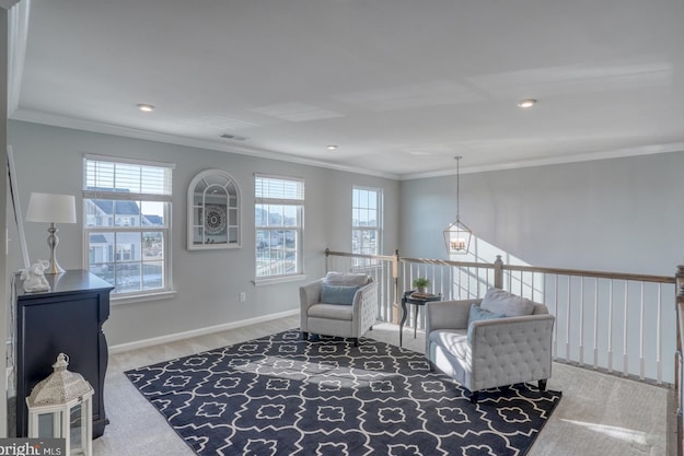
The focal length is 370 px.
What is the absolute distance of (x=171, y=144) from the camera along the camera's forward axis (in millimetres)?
4525

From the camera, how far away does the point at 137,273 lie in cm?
434

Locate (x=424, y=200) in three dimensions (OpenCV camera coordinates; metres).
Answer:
(1.67, -0.56, 7.52)

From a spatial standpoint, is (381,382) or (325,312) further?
(325,312)

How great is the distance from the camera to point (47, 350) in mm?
2226

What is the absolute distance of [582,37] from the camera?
208 cm

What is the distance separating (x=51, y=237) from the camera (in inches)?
113

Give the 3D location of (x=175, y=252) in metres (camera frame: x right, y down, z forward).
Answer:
(-2.07, 0.30, 4.57)

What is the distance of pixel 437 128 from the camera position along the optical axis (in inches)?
161

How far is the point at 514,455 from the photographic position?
230cm

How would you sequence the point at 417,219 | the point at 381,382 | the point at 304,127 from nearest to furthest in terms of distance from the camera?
the point at 381,382 → the point at 304,127 → the point at 417,219

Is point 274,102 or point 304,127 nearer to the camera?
point 274,102

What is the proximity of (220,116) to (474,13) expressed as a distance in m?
2.63

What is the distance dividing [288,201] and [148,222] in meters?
2.06

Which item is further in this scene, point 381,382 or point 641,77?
point 381,382

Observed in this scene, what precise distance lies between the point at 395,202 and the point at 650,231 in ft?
13.8

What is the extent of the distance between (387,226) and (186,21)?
6.09m

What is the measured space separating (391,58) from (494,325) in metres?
2.13

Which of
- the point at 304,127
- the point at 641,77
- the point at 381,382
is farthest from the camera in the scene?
the point at 304,127

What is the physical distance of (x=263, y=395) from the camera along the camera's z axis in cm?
311

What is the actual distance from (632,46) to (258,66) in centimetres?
231

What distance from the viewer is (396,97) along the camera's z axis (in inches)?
123

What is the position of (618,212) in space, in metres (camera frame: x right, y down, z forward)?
(3.92, -0.22, 5.24)
